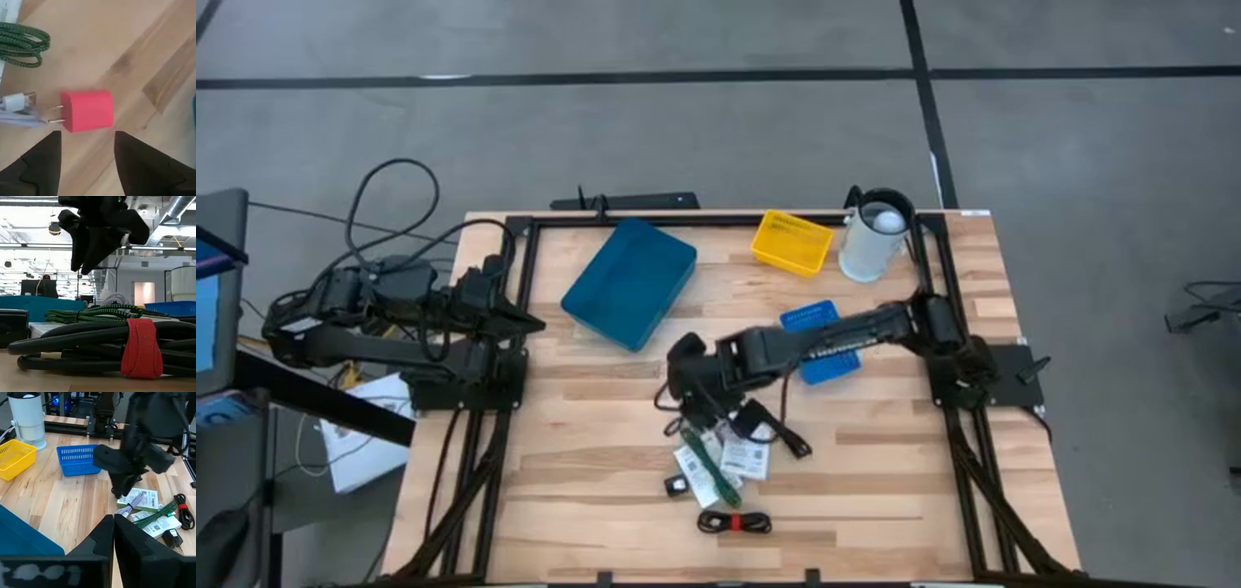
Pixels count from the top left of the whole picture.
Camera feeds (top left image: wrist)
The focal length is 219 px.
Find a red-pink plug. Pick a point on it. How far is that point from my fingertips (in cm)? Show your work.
Where the fingertips would meet: at (89, 138), depth ≈ 10.9 cm
Red-pink plug: at (86, 110), depth ≈ 17.9 cm
Ahead = object depth − fingertip depth = 17.9 − 10.9 = 7.0 cm
Right of the fingertips ≈ 0.4 cm
Down from the fingertips ≈ -1.1 cm
Distance = √(ahead² + right² + down²) = √(7.0² + 0.4² + (-1.1)²) = 7.1 cm
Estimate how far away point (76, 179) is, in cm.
22.3
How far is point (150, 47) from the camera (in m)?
0.231
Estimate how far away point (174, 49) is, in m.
0.241
